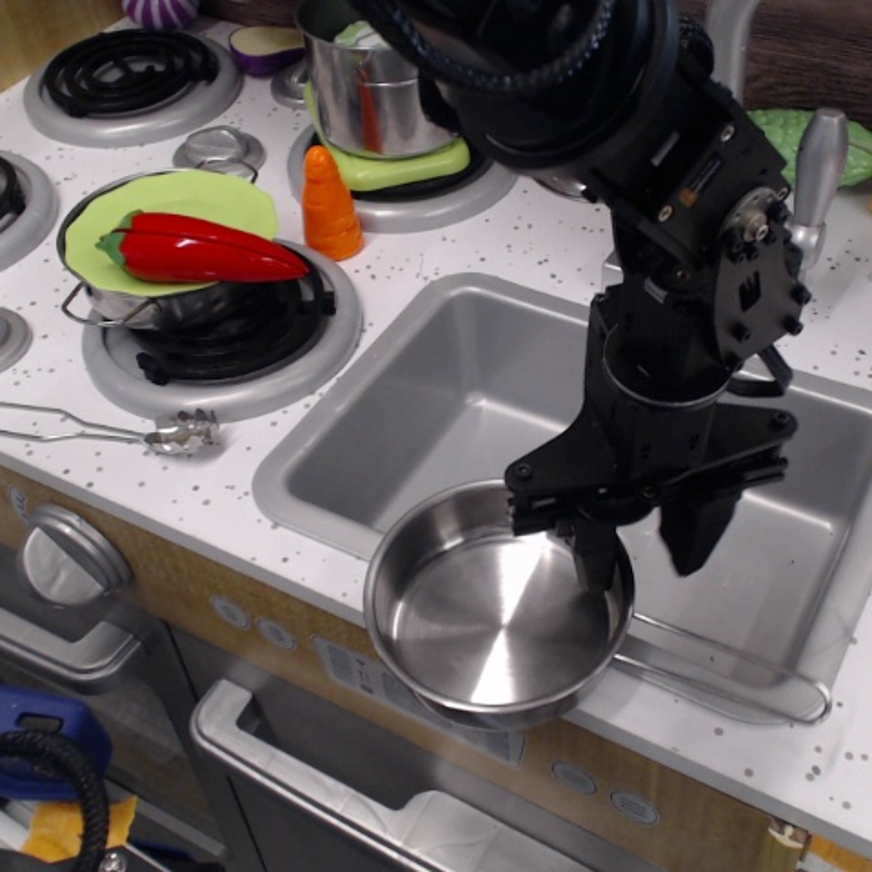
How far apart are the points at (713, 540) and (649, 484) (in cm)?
4.9
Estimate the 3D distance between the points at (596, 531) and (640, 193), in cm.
14.5
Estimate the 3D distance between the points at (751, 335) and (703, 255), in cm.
4.4
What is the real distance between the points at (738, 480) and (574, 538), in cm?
6.0
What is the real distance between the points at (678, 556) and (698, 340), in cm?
12.5
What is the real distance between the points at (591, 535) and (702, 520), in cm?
4.2
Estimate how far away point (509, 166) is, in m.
0.229
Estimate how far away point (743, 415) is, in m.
0.384
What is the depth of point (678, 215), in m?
0.263
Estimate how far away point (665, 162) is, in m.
0.259
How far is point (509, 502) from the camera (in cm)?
37.9
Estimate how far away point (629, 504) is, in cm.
38.5
